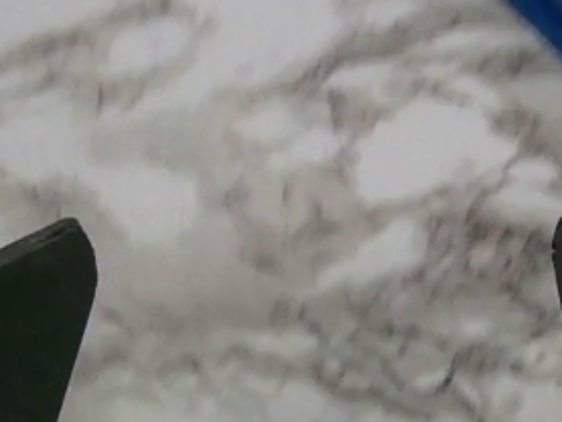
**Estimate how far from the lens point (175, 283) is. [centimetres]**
28.0 cm

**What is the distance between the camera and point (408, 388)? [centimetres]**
24.6 cm

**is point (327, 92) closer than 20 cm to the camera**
no

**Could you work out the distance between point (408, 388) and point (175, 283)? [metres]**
0.087 m

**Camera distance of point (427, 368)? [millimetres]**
248 mm

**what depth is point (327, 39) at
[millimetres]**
310 mm

